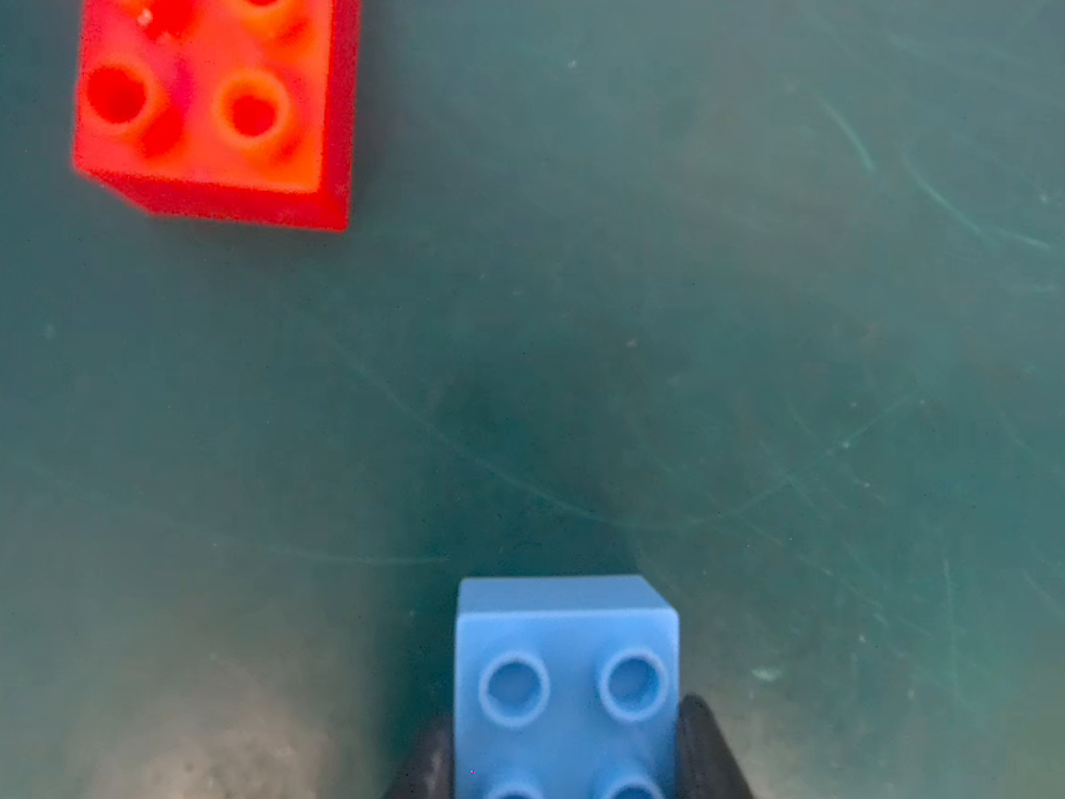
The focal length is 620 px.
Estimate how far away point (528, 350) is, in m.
0.11
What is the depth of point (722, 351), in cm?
11.2
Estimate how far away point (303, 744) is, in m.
0.10
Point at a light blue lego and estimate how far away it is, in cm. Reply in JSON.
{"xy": [566, 649], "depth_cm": 8.6}
